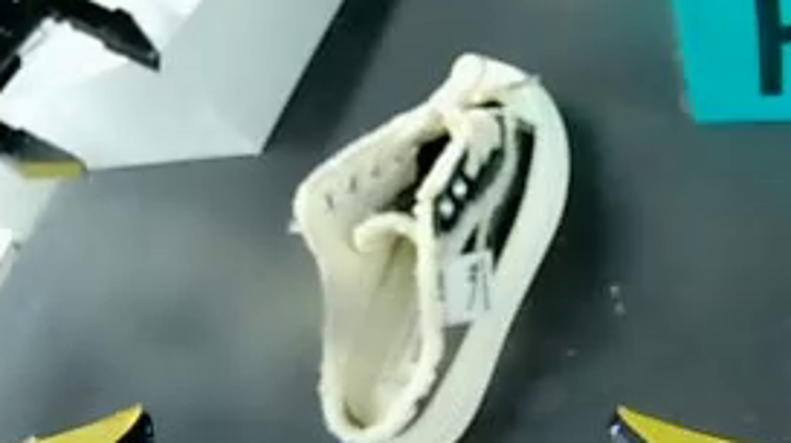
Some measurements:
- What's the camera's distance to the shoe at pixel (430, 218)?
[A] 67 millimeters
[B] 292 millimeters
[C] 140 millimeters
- [B]
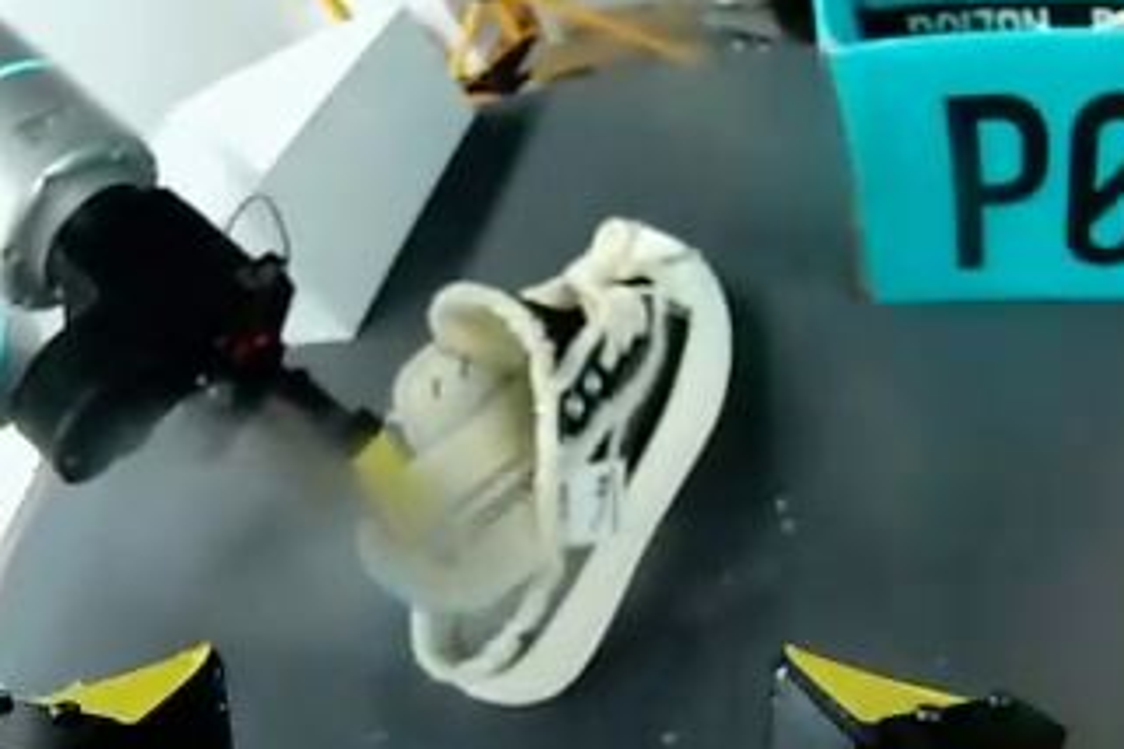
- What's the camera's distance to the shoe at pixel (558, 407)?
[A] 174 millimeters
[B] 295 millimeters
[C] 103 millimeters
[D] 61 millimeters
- [B]
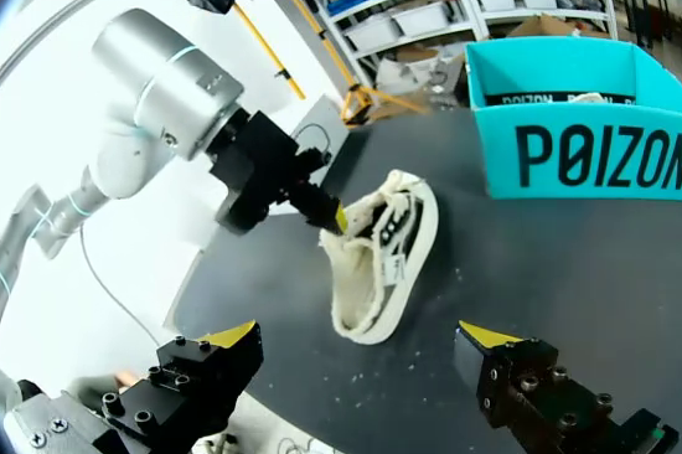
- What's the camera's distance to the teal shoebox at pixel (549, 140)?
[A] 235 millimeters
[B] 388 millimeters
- [A]
